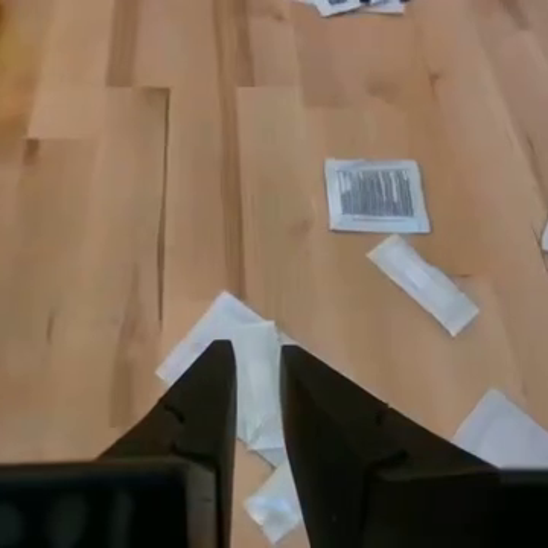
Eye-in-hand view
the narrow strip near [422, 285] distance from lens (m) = 0.259
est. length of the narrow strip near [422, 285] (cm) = 6.0
